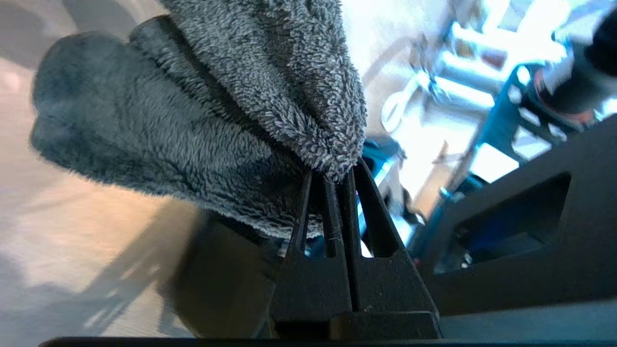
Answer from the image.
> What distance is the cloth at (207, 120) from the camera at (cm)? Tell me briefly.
The depth of the cloth at (207, 120) is 13.9 centimeters.
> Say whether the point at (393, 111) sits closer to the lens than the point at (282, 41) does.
no
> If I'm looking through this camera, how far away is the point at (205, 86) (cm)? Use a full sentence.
The distance between the camera and the point at (205, 86) comes out to 14.0 centimeters.
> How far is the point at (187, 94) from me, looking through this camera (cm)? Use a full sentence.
The point at (187, 94) has a depth from the camera of 14.3 centimeters.
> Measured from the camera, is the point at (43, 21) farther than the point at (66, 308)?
no
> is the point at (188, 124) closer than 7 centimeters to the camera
no
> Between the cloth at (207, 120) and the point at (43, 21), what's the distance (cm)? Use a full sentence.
The 3D distance between the cloth at (207, 120) and the point at (43, 21) comes to 27.6 centimeters.
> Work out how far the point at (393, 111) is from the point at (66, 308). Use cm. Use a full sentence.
Taking depth into account, the point at (393, 111) and the point at (66, 308) are 107.8 centimeters apart.
